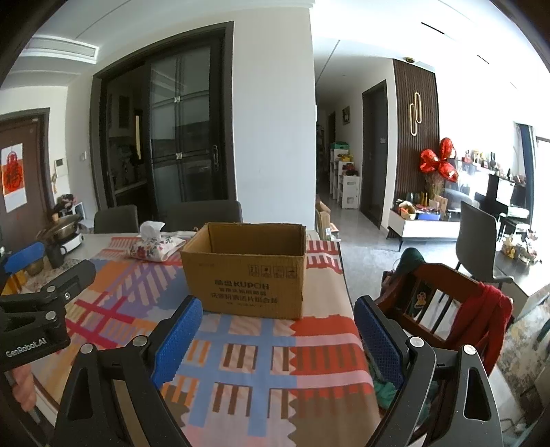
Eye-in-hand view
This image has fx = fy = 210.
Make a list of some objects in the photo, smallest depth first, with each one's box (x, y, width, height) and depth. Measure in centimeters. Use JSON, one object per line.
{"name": "brown cardboard box", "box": [180, 223, 126, 96], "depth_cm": 35.6}
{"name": "wooden chair", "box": [375, 263, 103, 86], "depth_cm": 52.6}
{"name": "dark gray chair", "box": [163, 200, 79, 32], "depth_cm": 89.7}
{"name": "dark gray chair", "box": [94, 205, 45, 29], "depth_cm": 94.8}
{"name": "glass sliding door", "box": [150, 39, 77, 180], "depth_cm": 157.0}
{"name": "brown cardboard box", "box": [316, 201, 15, 39], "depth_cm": 162.3}
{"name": "red balloon", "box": [438, 162, 21, 21], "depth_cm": 174.6}
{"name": "red balloon", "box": [440, 138, 16, 22], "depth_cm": 182.8}
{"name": "red balloon", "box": [420, 149, 20, 25], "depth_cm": 189.8}
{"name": "brown cardboard box", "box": [434, 195, 14, 21], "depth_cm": 196.2}
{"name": "brown wooden door", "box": [360, 80, 28, 148], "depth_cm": 287.7}
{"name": "white storage shelf", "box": [338, 175, 22, 34], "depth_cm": 351.6}

